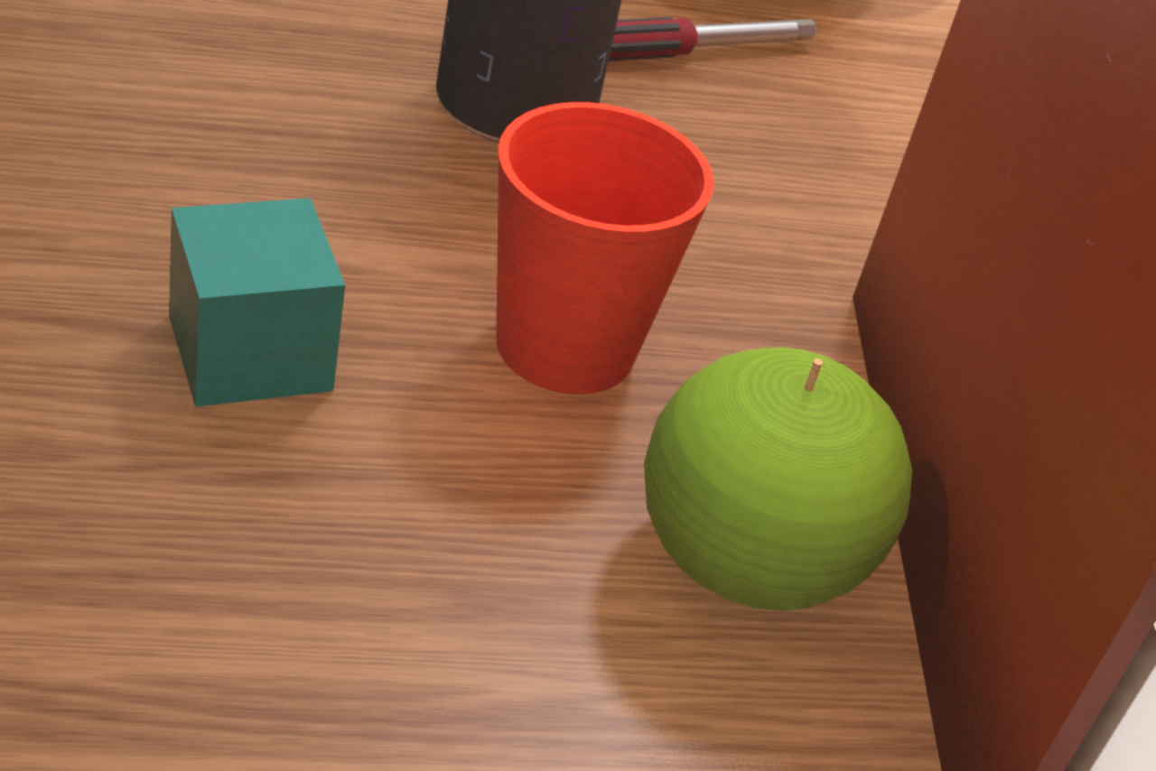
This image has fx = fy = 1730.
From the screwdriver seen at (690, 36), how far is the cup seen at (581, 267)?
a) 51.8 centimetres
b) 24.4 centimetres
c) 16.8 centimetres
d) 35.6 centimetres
b
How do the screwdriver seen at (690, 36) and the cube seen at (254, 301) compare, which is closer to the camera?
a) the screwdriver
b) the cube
b
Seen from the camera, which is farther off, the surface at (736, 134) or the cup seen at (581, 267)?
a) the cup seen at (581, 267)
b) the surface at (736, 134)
b
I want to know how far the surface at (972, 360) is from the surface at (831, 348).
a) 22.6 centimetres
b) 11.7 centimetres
b
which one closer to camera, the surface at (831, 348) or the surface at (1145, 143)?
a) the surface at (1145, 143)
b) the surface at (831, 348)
a
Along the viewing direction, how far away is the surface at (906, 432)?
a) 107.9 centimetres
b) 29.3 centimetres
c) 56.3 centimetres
c
